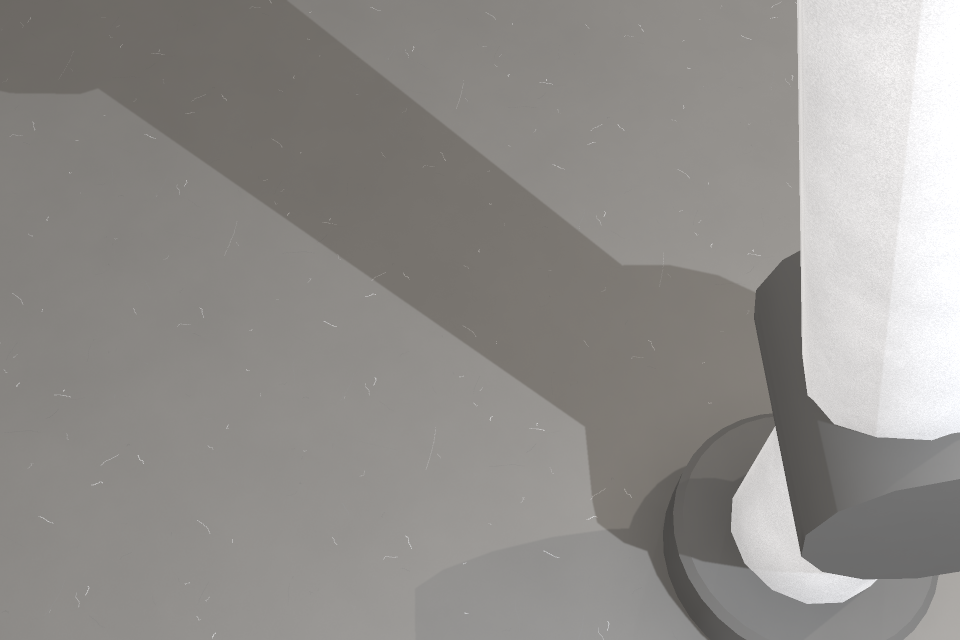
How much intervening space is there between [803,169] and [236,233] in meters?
0.426

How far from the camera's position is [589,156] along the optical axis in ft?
2.398

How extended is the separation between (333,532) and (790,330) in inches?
10.25

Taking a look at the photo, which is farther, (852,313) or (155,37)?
(155,37)

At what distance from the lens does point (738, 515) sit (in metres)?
0.550

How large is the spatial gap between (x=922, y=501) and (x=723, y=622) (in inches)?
6.52

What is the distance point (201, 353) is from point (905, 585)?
384 millimetres

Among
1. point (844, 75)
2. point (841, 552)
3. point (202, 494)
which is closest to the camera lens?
point (844, 75)

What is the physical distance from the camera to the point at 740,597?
54.4 centimetres

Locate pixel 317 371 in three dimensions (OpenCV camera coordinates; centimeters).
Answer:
(-9.0, 2.8, 63.7)

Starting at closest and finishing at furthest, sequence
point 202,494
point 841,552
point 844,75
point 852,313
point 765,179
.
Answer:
point 844,75 < point 852,313 < point 841,552 < point 202,494 < point 765,179

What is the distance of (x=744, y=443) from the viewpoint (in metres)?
0.588

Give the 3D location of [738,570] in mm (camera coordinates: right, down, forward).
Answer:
(124, 120, 551)

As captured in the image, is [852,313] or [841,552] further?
[841,552]

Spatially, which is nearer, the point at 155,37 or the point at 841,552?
the point at 841,552

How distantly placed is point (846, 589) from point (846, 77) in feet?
1.078

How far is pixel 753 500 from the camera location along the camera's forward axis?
0.527 meters

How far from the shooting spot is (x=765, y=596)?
54.5 centimetres

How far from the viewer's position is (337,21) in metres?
0.783

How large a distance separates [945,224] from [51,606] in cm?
45.2

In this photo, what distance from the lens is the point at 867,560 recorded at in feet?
1.475

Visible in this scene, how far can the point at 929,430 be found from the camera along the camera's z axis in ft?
1.280

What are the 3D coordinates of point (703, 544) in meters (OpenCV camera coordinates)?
(0.108, 0.108, 0.558)
